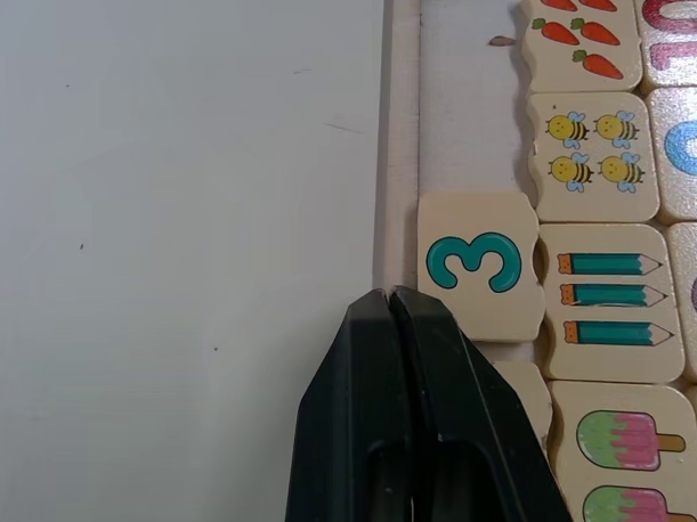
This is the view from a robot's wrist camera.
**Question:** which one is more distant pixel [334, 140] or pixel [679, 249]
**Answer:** pixel [334, 140]

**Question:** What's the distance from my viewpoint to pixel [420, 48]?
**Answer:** 130 mm

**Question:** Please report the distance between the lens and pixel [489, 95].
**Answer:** 121 mm

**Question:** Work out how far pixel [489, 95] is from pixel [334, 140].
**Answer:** 44 mm

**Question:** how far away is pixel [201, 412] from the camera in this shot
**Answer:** 108 mm

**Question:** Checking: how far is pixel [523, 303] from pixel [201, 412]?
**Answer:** 80 mm

